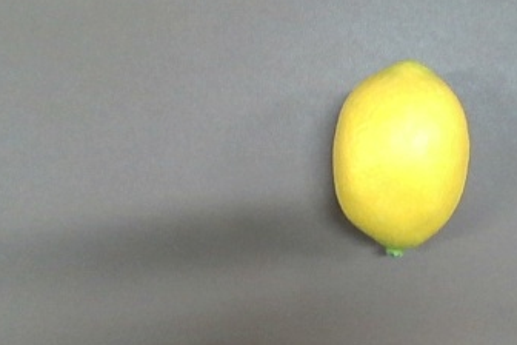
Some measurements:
<question>I'm about to grab the lemon. How wide is it?
a: 7.1 cm
b: 1.2 cm
c: 4.0 cm
d: 2.2 cm</question>
<answer>a</answer>
<question>How much distance separates the camera from the lemon?
a: 14.9 cm
b: 43.5 cm
c: 25.4 cm</question>
<answer>c</answer>
